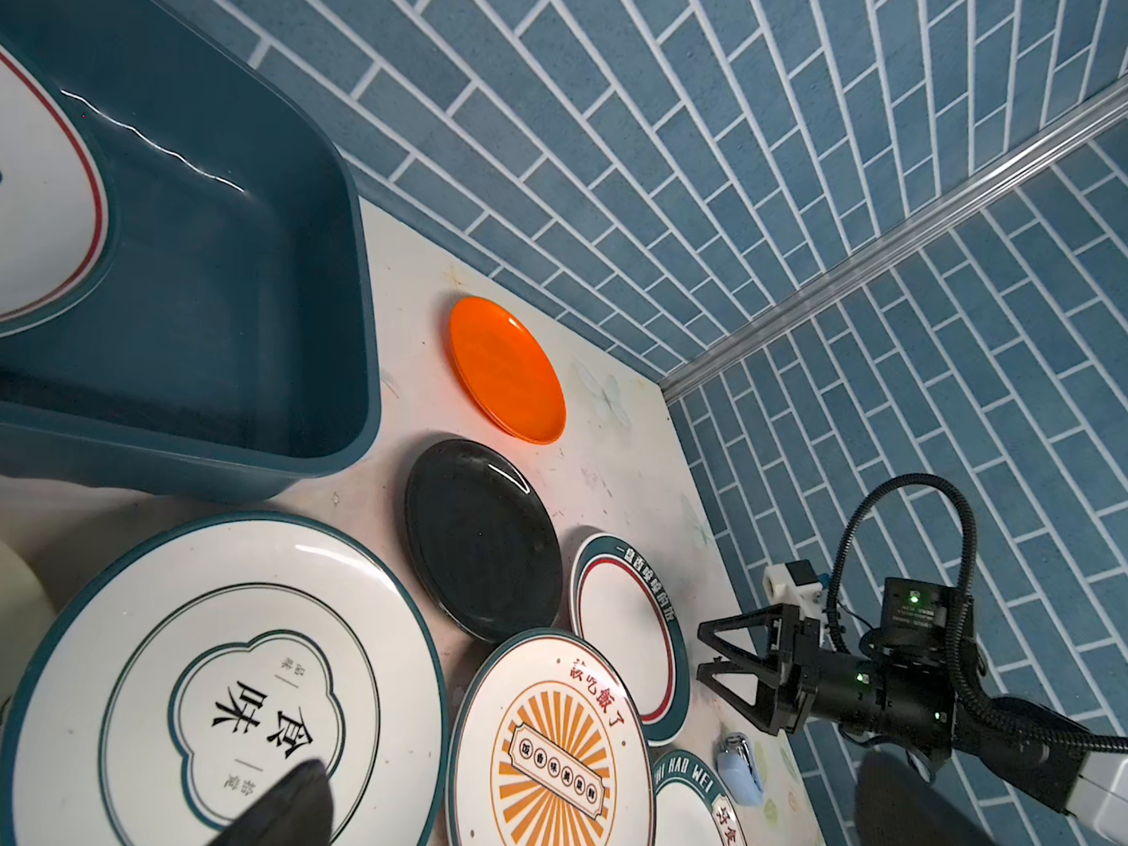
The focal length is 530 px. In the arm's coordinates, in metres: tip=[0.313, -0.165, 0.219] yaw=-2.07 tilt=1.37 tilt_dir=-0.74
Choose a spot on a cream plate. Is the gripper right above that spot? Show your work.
Cream plate: pixel (242, 655)
Where the gripper would land: below the image
Gap right in the image ~ -0.001 m
Gap up in the image ~ 0.090 m
Image right, in the arm's axes = (cos(yaw), sin(yaw)) = (cos(-2.07), sin(-2.07)) = (-0.479, -0.878)
Image up, in the arm's axes = (-sin(yaw), cos(yaw)) = (0.878, -0.479)
Move = gap right * image right + gap up * image up = -0.001 * (-0.479, -0.878) + 0.090 * (0.878, -0.479) = (0.079, -0.042) m
Goal = tip + move = (0.313, -0.165) + (0.079, -0.042) = (0.392, -0.207) m
Length of the move = sqrt(0.079**2 + (-0.042)**2) = 0.089 m
Lined up (within 0.02 m)? 0.089 >= 0.02, so no
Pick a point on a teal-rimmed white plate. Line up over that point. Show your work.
Teal-rimmed white plate: pixel (625, 621)
Where the gripper would land: below the image
Gap right in the image ~ 0.301 m
Gap up in the image ~ 0.240 m
Image right, in the arm's axes = (cos(yaw), sin(yaw)) = (cos(-2.07), sin(-2.07)) = (-0.479, -0.878)
Image up, in the arm's axes = (-sin(yaw), cos(yaw)) = (0.878, -0.479)
Move = gap right * image right + gap up * image up = 0.301 * (-0.479, -0.878) + 0.240 * (0.878, -0.479) = (0.067, -0.379) m
Goal = tip + move = (0.313, -0.165) + (0.067, -0.379) = (0.380, -0.544) m
Length of the move = sqrt(0.067**2 + (-0.379)**2) = 0.385 m
Lined up before moving (within 0.02 m)? 0.385 >= 0.02, so no
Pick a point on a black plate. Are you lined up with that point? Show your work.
Black plate: pixel (481, 538)
Where the gripper would land: below the image
Gap right in the image ~ 0.116 m
Gap up in the image ~ 0.220 m
Image right, in the arm's axes = (cos(yaw), sin(yaw)) = (cos(-2.07), sin(-2.07)) = (-0.479, -0.878)
Image up, in the arm's axes = (-sin(yaw), cos(yaw)) = (0.878, -0.479)
Move = gap right * image right + gap up * image up = 0.116 * (-0.479, -0.878) + 0.220 * (0.878, -0.479) = (0.138, -0.207) m
Goal = tip + move = (0.313, -0.165) + (0.138, -0.207) = (0.451, -0.372) m
Length of the move = sqrt(0.138**2 + (-0.207)**2) = 0.249 m
Lined up (within 0.02 m)? 0.249 >= 0.02, so no
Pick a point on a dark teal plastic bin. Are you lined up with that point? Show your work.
Dark teal plastic bin: pixel (200, 382)
Where the gripper would land: below the image
Gap right in the image ~ -0.078 m
Gap up in the image ~ 0.204 m
Image right, in the arm's axes = (cos(yaw), sin(yaw)) = (cos(-2.07), sin(-2.07)) = (-0.479, -0.878)
Image up, in the arm's axes = (-sin(yaw), cos(yaw)) = (0.878, -0.479)
Move = gap right * image right + gap up * image up = -0.078 * (-0.479, -0.878) + 0.204 * (0.878, -0.479) = (0.216, -0.029) m
Goal = tip + move = (0.313, -0.165) + (0.216, -0.029) = (0.529, -0.194) m
Length of the move = sqrt(0.216**2 + (-0.029)**2) = 0.218 m
Lined up (within 0.02 m)? 0.218 >= 0.02, so no
